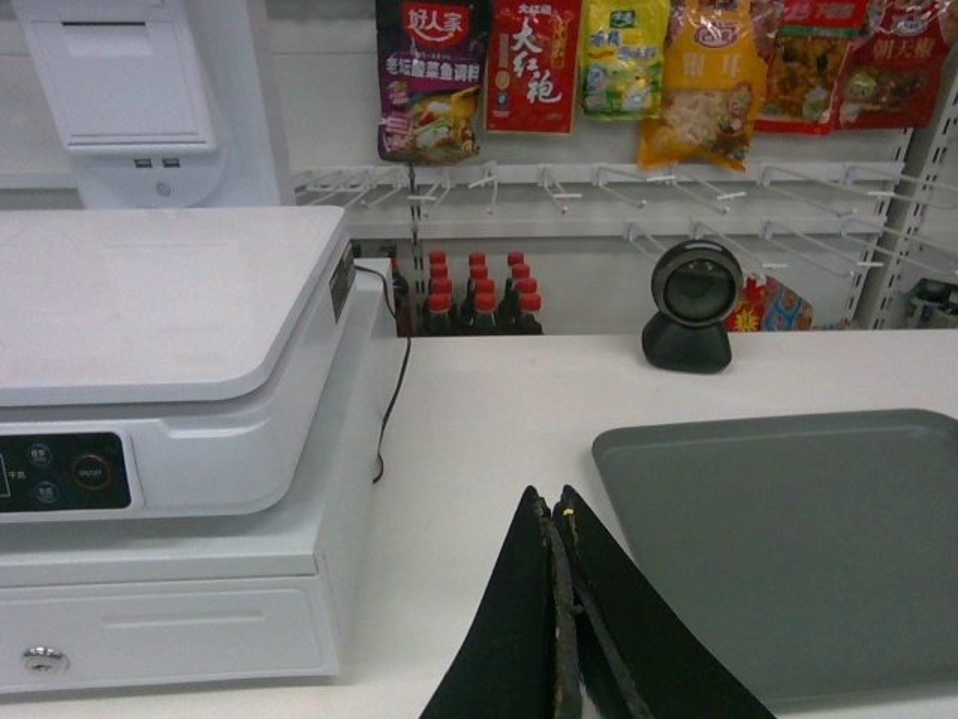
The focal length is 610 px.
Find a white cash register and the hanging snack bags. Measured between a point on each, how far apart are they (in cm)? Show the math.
White cash register: pixel (165, 435), depth ≈ 25.8 cm
Hanging snack bags: pixel (532, 63), depth ≈ 92.9 cm
Difference in the image plane ≈ 54.4 cm
Depth difference = 92.9 − 25.8 = 67.1 cm
Total distance = √(difference in the image plane² + depth difference²) = √(54.4² + 67.1²) = 86.4 cm
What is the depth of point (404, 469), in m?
0.503
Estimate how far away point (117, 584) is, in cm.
28.3
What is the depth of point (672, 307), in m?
0.631
